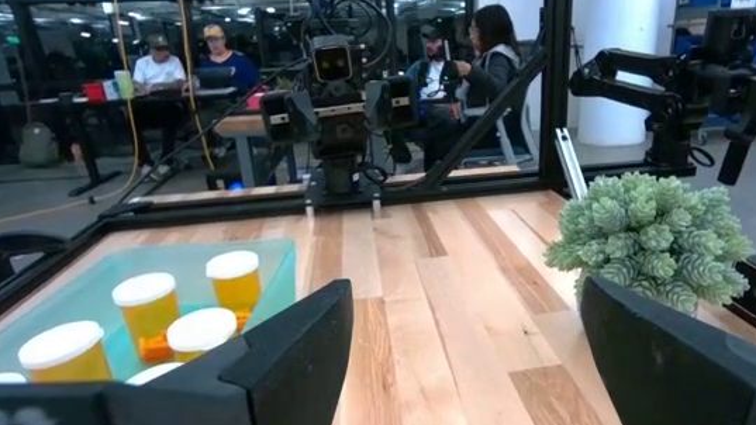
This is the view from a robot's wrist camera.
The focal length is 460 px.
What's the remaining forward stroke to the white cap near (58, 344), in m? 0.163m.
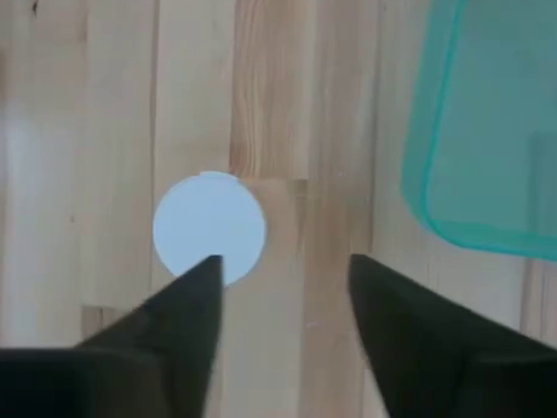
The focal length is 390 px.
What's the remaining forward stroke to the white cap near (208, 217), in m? 0.050m.
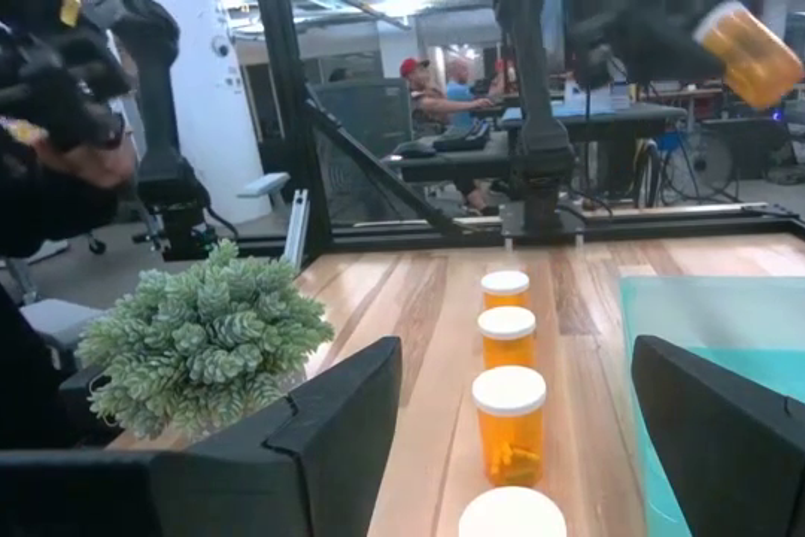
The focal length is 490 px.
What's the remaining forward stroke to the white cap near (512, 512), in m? 0.067m.
